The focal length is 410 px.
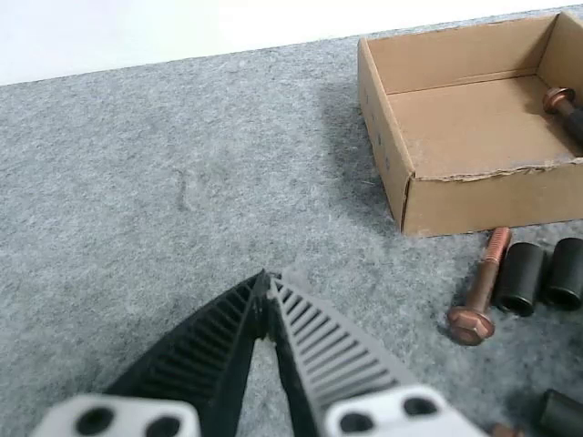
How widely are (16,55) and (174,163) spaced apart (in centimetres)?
25.7

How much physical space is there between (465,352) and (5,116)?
44.8 cm

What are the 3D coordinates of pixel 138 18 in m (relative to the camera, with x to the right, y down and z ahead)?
(-0.149, -0.195, 0.402)

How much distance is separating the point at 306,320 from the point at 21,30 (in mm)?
458

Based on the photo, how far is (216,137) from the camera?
0.33 m

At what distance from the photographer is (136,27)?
409 millimetres

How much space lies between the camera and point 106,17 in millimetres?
401

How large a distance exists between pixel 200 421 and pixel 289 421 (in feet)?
0.39

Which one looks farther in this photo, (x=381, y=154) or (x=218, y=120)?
(x=218, y=120)

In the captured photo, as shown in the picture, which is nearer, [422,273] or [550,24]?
[422,273]

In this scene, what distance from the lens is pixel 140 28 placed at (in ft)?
1.34

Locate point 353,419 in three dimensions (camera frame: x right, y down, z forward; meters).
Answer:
(0.011, 0.035, 0.072)

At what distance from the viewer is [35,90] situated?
0.43 m

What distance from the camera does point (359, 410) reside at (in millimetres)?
73

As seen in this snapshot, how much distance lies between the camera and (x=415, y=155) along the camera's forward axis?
0.923 ft

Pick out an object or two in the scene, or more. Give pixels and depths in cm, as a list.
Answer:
- bolt [483,287]: 20.2 cm
- box [474,195]: 20.8 cm

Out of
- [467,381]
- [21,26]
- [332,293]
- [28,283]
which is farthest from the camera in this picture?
[21,26]

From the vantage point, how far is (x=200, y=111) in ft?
1.18
